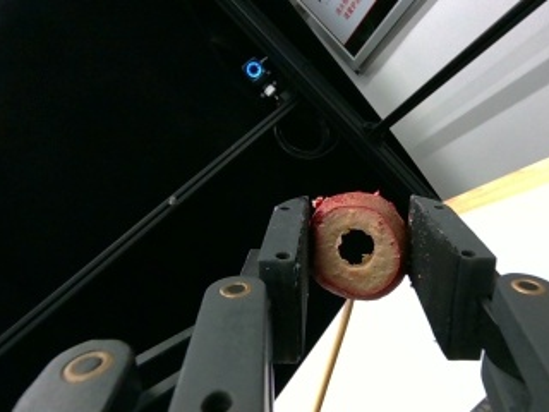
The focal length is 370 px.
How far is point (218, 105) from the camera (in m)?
1.41
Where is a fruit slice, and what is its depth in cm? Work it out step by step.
Pixel: (368, 213)
Endpoints: (359, 193), (359, 297)
Span in pixels = 297 − 193 = 104 px
Actual span ≈ 2.5 cm
Depth = focal length × actual span / span in pixels = 370 × 2.5 / 104 = 8.9 cm
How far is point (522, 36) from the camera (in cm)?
120.9
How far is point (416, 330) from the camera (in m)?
0.34
